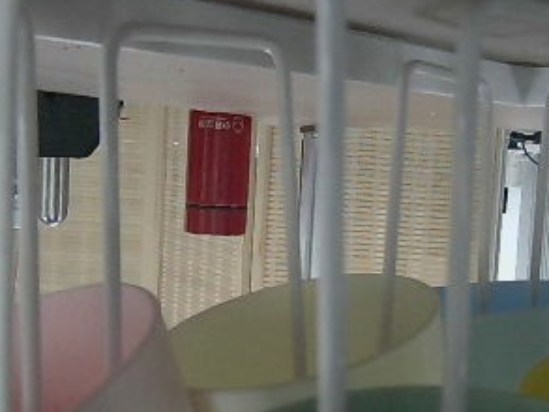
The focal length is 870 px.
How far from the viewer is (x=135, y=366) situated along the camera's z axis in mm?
155

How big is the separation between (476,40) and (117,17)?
0.325 feet

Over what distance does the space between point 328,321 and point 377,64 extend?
0.164 meters

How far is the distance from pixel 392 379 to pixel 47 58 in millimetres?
244

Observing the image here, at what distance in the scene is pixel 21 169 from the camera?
154 millimetres

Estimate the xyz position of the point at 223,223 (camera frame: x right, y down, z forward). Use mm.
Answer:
(-48, 17, 838)

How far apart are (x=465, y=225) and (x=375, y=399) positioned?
0.057 m

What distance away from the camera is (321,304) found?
101 millimetres

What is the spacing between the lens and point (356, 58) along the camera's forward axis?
24.9 cm

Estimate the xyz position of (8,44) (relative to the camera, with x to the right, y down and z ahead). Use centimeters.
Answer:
(-3.1, -1.9, 10.6)

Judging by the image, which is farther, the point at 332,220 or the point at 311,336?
the point at 311,336

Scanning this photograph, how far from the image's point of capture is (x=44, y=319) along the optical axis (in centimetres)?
20.5

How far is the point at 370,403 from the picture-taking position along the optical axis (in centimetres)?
16.2

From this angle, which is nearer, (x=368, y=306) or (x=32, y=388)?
(x=32, y=388)

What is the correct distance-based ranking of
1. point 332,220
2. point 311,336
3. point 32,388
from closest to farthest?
point 332,220, point 32,388, point 311,336

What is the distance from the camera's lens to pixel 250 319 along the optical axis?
9.84 inches

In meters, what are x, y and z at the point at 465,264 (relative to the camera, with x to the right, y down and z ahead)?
(0.026, 0.008, 0.116)

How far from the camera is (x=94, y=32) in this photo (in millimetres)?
191

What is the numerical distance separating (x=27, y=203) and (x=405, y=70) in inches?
5.31

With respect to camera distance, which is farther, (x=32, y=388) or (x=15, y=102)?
(x=32, y=388)

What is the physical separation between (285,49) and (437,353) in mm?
89

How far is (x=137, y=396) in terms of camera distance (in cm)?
15.5

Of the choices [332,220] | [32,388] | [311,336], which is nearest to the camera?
[332,220]
